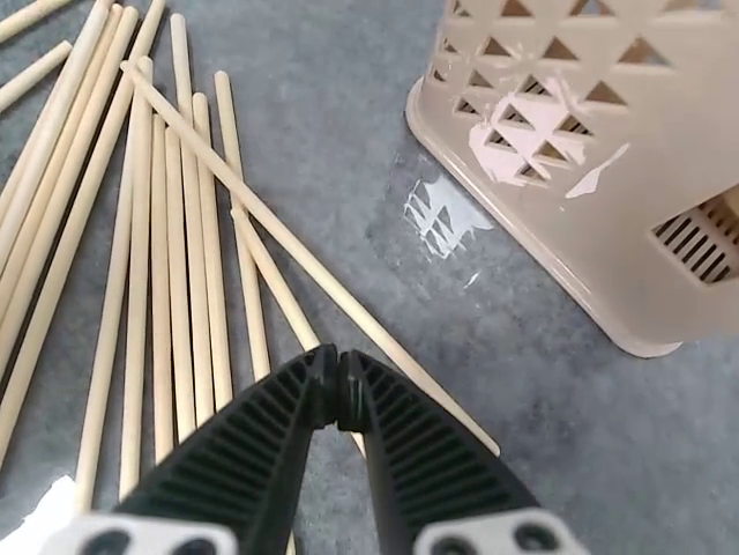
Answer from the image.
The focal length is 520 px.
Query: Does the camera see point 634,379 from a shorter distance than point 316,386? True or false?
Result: false
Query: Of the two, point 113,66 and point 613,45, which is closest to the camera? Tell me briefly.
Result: Point 613,45 is closer.
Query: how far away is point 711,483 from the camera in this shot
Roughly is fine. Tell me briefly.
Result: 8 inches from the camera.
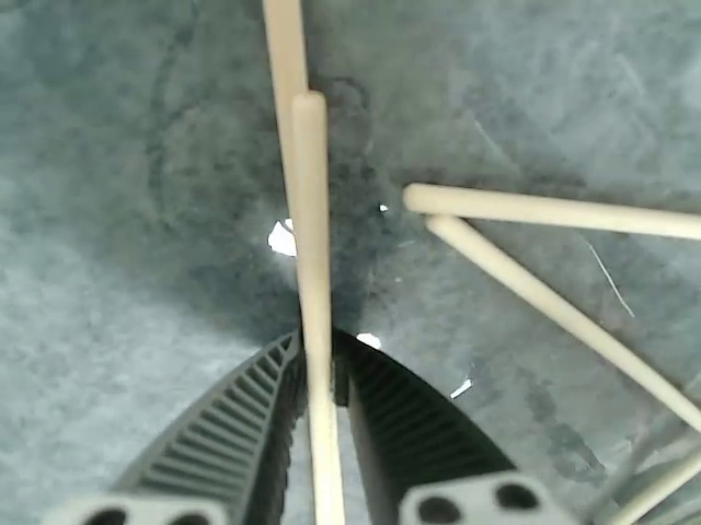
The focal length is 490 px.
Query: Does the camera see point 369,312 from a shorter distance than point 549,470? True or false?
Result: true
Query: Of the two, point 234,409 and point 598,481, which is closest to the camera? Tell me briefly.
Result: Point 234,409 is closer.
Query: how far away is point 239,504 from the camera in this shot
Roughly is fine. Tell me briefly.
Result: 3 inches from the camera.
